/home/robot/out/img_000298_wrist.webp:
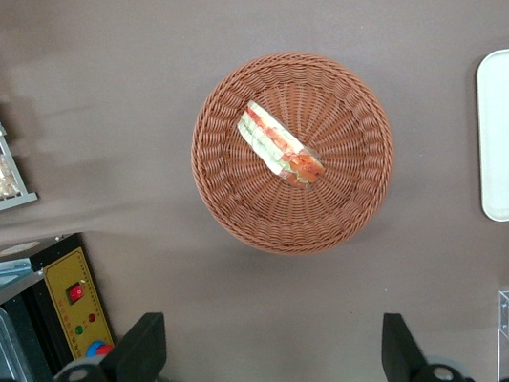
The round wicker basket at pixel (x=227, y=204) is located 0.425 meters from the end effector's fingertips.
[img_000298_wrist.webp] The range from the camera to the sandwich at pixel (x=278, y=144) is 0.477 meters.
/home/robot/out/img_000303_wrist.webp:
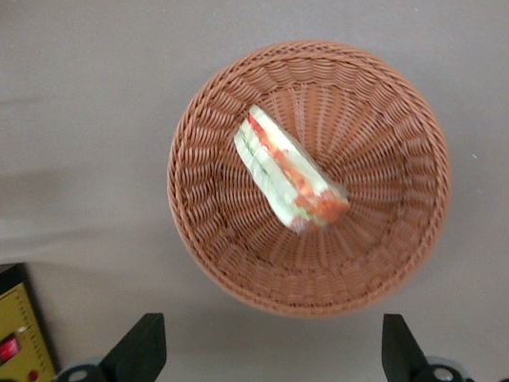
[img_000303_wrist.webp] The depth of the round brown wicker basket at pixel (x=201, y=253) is 0.405 meters.
